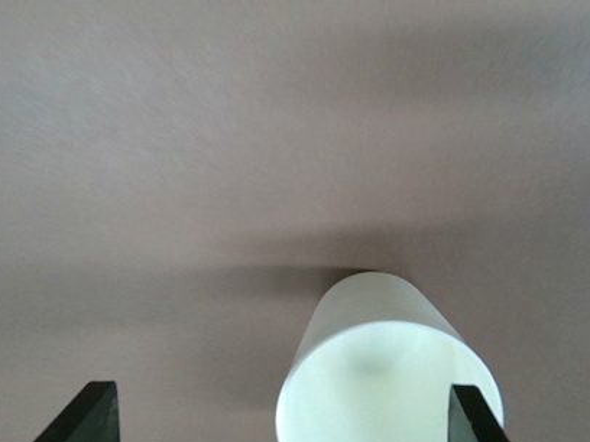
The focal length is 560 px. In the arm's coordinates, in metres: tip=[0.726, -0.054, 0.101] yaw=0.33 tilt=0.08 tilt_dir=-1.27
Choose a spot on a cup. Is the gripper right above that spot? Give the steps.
Cup: pixel (379, 361)
Where the gripper would land: (288, 373)
Error right in the picture ≈ 0.039 m
Error up in the picture ≈ -0.032 m (as if seen from straight overhead; perspective puts the point's pixel above the landing spot)
Picture right, in the arm's axes = (cos(yaw), sin(yaw)) = (cos(0.33), sin(0.33)) = (0.946, 0.324)
Picture up, in the arm's axes = (-sin(yaw), cos(yaw)) = (-0.324, 0.946)
Move = error right · picture right + error up · picture up = 0.039 · (0.946, 0.324) + (-0.032) · (-0.324, 0.946) = (0.047, -0.018) m
Goal = tip + move = (0.726, -0.054) + (0.047, -0.018) = (0.773, -0.072) m
Length of the move = √(0.047² + (-0.018)²) = 0.050 m
Lined up (within 0.02 m)? 0.050 ≥ 0.02, so no
